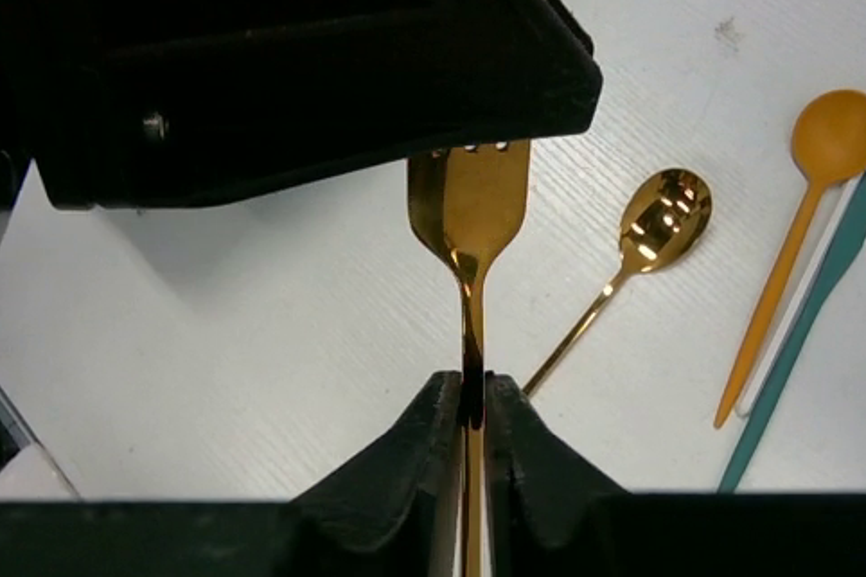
Operator: What is the depth of the gold fork at column 466, row 191 relative to the gold spoon at column 669, row 209, as seen from the camera: closer or farther?
[1] closer [2] farther
Robot: [1]
Operator: In terms of the image's left and right, which way does the teal utensil at column 854, row 229 go to reach the gold fork at column 466, row 191?
[1] right [2] left
Robot: [2]
Operator: Which lateral direction decreases the gripper's distance from the gold spoon at column 669, row 209?
[1] left [2] right
Robot: [2]
Operator: If the gripper picked up the teal utensil at column 854, row 229, would it bring it closer to the camera or farther from the camera to place it at the gold fork at column 466, row 191?
[1] farther [2] closer
Robot: [2]
